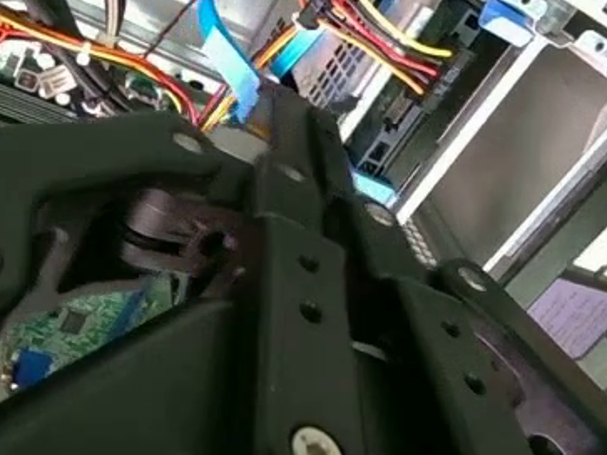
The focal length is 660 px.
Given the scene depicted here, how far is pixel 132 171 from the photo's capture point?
96 millimetres

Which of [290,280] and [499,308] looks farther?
[499,308]

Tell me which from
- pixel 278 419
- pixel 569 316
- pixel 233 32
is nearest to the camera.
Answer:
pixel 278 419

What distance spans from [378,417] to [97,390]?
0.117 feet

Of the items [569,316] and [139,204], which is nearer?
[139,204]

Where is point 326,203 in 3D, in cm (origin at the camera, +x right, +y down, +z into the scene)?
(0.4, -0.5, 12.9)

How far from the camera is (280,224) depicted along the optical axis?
9.8 cm

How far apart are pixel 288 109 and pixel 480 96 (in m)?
0.117

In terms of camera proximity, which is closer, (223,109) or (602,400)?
(602,400)

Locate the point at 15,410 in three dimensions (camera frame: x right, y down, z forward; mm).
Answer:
(-27, 17, 62)

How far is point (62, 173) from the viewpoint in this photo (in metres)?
0.087

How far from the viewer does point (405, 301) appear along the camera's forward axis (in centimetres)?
9.9

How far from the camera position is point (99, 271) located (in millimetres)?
102

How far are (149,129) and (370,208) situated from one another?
4.7 centimetres

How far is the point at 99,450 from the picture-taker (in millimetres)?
63

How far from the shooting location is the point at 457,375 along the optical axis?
8.7cm

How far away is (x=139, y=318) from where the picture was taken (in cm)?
42.1

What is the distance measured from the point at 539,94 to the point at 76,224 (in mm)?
255

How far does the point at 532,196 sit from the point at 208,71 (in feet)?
0.614

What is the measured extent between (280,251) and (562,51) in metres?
0.245

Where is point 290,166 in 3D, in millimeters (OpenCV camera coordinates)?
(-3, -12, 126)

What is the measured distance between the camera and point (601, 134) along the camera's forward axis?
9.59 inches

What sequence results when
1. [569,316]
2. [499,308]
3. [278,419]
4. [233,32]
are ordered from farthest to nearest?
1. [569,316]
2. [233,32]
3. [499,308]
4. [278,419]
